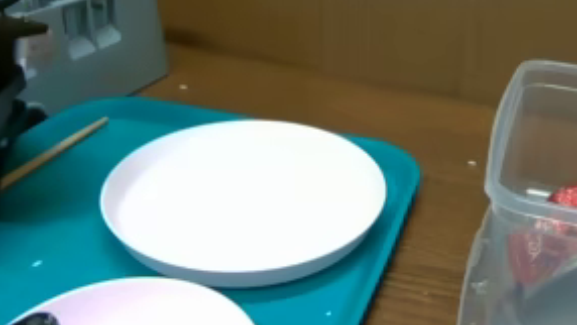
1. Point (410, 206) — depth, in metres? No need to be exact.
0.46 m.
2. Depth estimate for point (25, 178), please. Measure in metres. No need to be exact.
0.50 m.
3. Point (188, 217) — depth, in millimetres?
442 mm.
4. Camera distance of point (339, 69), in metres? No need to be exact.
0.68 m.
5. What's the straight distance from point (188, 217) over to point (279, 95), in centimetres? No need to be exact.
22 cm.
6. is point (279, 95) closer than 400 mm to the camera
No.
